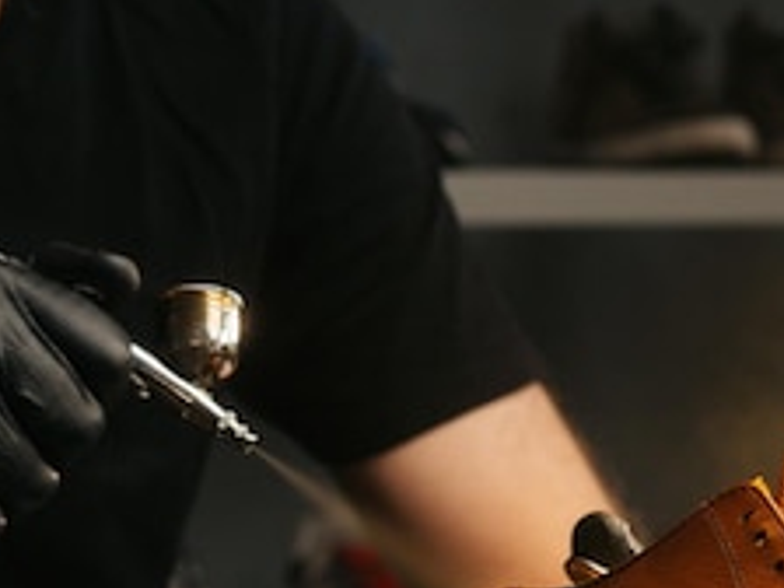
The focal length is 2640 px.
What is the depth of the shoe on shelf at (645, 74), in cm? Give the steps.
Edge pixels: (555, 134), (758, 134)
Physical span ≈ 17.9 cm
Apparent span = 758 - 555 = 203 px
Distance = focal length * physical span / apparent span = 2640 * 17.9 / 203 = 232.8 cm
